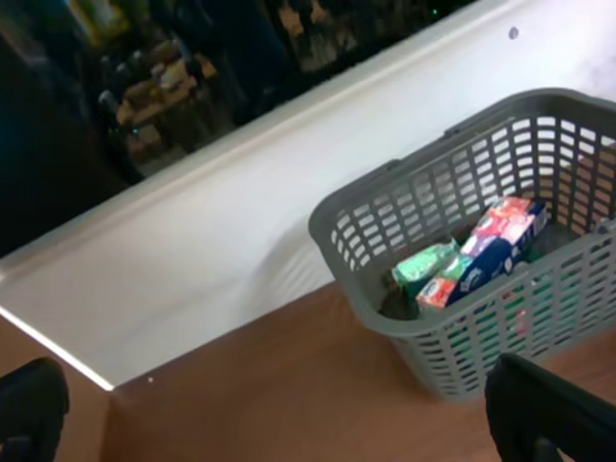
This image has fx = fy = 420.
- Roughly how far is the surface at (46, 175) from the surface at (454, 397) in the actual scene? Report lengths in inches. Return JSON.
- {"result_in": 31.9}
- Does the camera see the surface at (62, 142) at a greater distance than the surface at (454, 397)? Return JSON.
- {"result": true}
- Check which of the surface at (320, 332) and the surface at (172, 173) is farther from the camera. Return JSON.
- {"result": "surface at (320, 332)"}
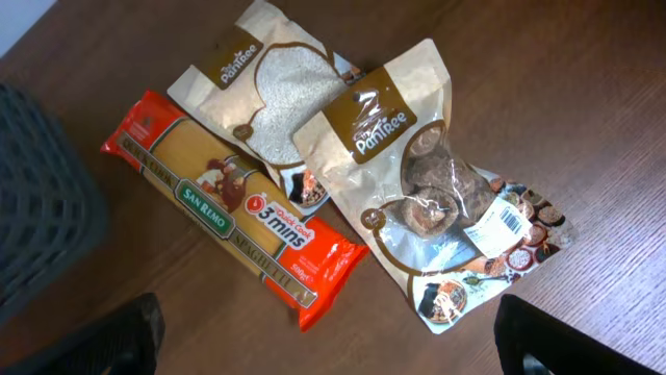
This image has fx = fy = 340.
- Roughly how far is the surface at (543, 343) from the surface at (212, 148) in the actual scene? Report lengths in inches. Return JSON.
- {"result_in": 13.3}
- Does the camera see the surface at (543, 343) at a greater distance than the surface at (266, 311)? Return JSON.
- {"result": false}
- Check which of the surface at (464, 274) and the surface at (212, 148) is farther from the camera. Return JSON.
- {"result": "surface at (212, 148)"}
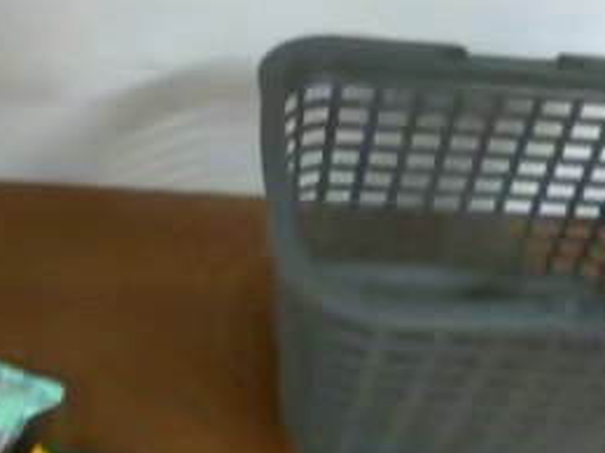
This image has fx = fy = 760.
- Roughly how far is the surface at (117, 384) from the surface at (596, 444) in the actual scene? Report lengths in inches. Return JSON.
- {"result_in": 15.9}
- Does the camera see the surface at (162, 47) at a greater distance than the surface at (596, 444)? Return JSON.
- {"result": true}
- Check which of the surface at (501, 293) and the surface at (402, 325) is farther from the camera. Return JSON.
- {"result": "surface at (501, 293)"}
